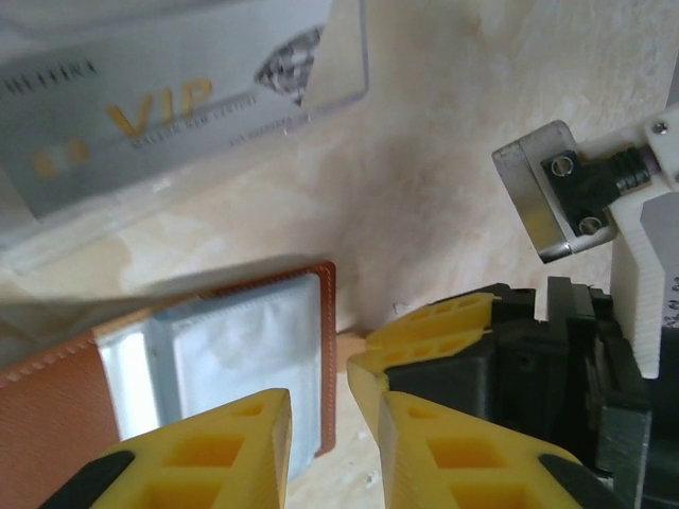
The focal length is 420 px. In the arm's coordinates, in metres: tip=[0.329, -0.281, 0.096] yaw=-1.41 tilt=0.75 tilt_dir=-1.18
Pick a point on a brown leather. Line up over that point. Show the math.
Brown leather: pixel (57, 418)
Spot straight below the gripper: (203, 315)
Gap right in the image: about -0.045 m
Gap up in the image: about -0.018 m
Image right, in the arm's axes = (cos(yaw), sin(yaw)) = (cos(-1.41), sin(-1.41)) = (0.160, -0.987)
Image up, in the arm's axes = (-sin(yaw), cos(yaw)) = (0.987, 0.160)
Move = gap right * image right + gap up * image up = -0.045 * (0.160, -0.987) + (-0.018) * (0.987, 0.160) = (-0.025, 0.042) m
Goal = tip + move = (0.329, -0.281) + (-0.025, 0.042) = (0.304, -0.239) m
Length of the move = sqrt((-0.025)^2 + 0.042^2) = 0.049 m
Lined up to begin with (within 0.02 m)? 0.049 >= 0.02, so no
